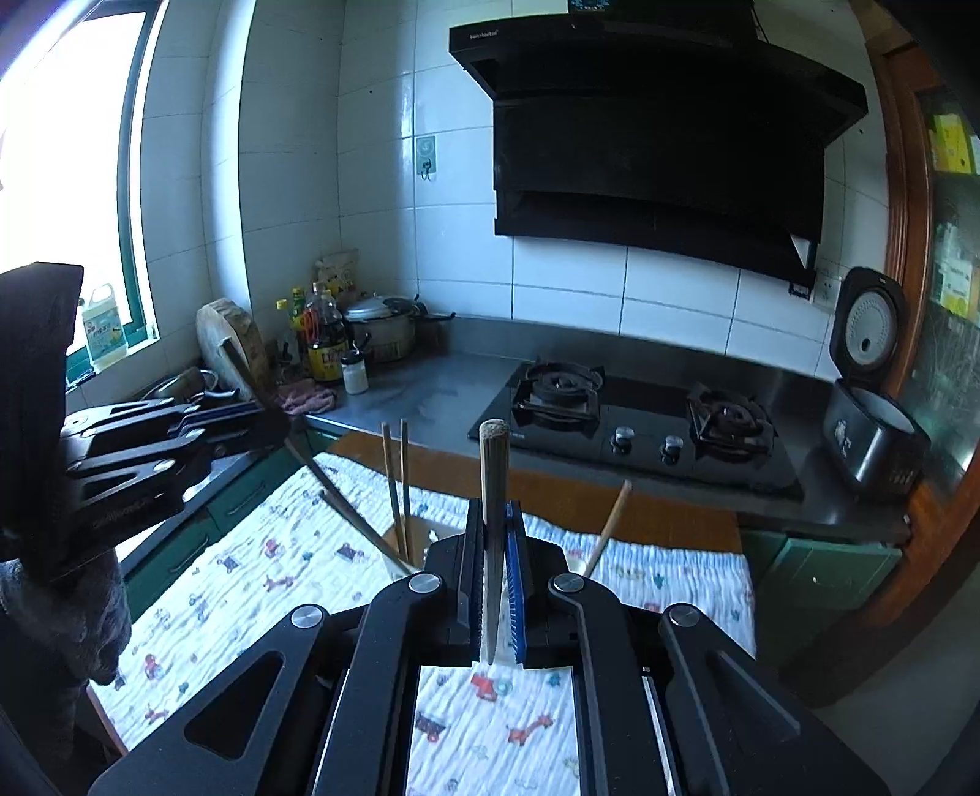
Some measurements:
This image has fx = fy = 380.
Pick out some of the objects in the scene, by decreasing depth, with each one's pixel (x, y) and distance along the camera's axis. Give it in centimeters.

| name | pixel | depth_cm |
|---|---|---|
| metal cooking pot | [383, 328] | 107.3 |
| sauce bottle | [323, 322] | 95.9 |
| round wooden cutting board | [217, 321] | 78.6 |
| black gas stove | [702, 434] | 76.1 |
| patterned white cloth | [500, 728] | 28.7 |

